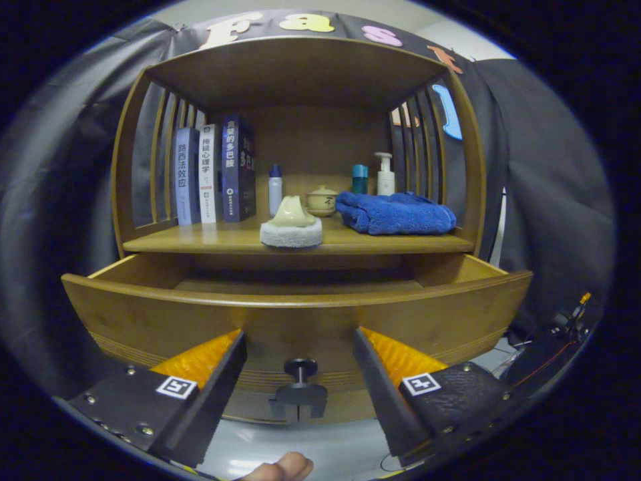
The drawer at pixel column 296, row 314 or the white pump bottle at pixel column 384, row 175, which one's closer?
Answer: the drawer
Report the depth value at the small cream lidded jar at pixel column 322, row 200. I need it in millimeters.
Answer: 492 millimeters
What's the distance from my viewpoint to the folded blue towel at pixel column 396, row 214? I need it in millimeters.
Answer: 307 millimeters
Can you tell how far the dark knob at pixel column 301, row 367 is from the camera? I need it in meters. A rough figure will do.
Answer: 0.14 meters
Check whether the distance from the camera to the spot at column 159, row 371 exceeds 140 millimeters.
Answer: no
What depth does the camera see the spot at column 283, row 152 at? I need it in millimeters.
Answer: 566 millimeters
